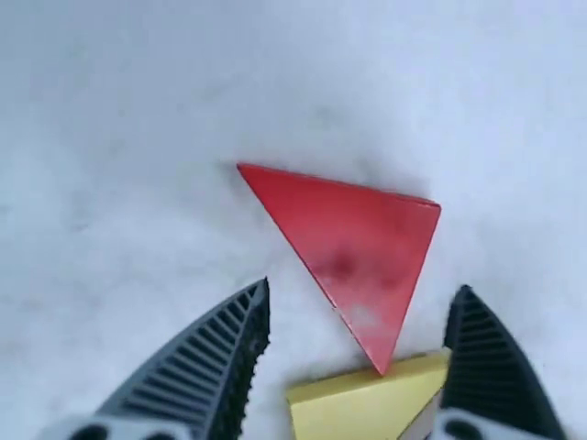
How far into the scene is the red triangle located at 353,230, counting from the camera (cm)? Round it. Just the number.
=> 14
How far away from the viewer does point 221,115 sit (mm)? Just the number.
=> 128
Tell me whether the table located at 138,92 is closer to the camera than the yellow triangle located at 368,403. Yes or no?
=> Yes
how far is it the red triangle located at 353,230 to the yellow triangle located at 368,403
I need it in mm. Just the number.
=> 70
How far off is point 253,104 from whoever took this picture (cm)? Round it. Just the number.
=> 13
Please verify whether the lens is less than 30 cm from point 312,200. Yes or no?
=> Yes
